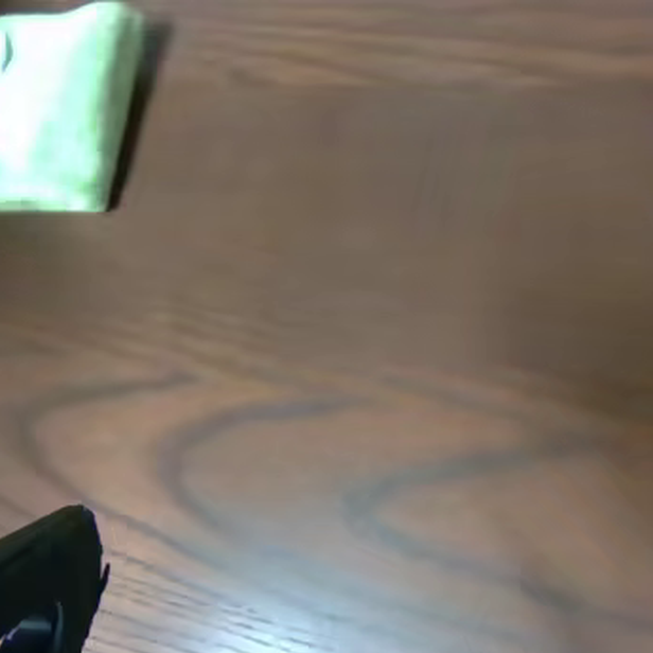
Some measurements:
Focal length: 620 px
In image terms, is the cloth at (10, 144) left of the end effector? Yep
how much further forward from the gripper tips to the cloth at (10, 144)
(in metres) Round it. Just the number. 0.28
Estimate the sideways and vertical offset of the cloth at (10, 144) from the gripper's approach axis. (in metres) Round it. left: 0.22, then up: 0.03
